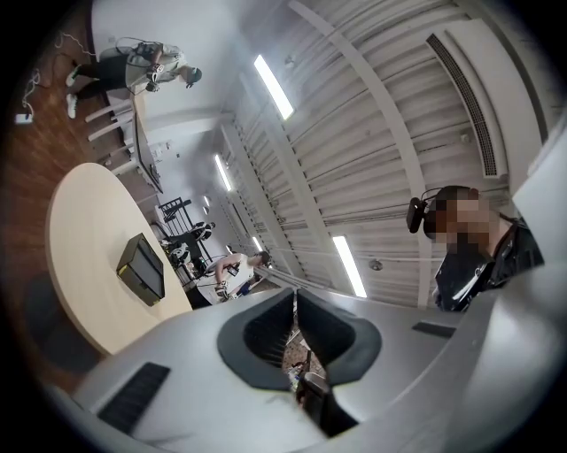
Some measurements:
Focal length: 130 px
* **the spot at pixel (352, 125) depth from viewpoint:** 1.39m.
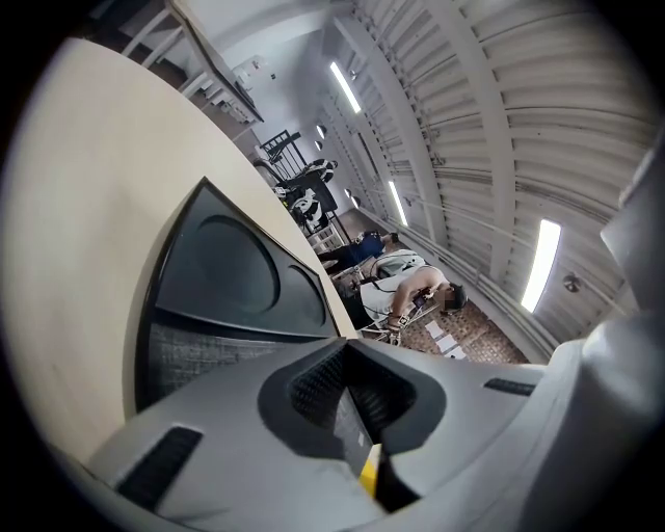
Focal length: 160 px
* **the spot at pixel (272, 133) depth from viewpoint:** 3.87m.
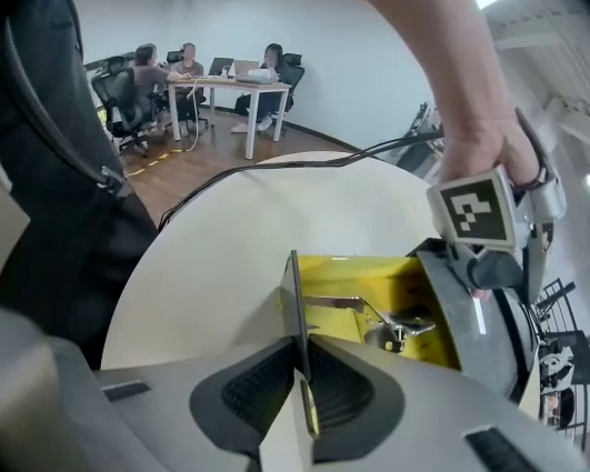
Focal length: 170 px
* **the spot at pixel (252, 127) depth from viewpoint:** 1.49m.
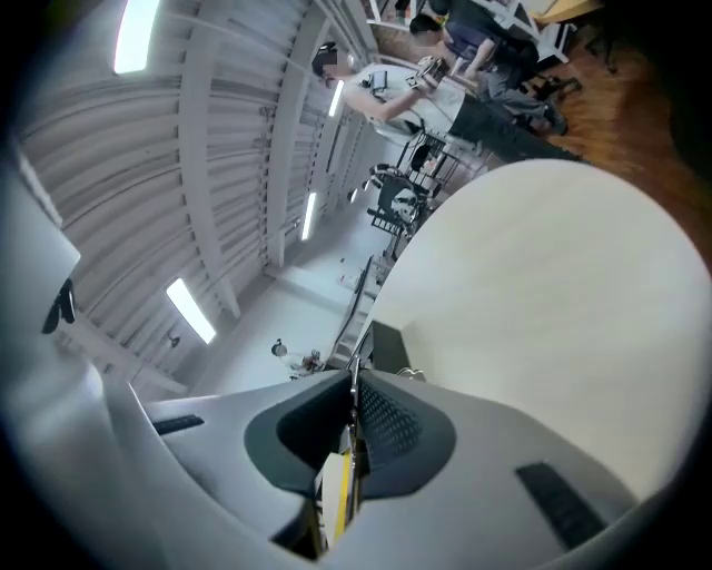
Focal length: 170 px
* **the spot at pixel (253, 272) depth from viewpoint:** 2.96m.
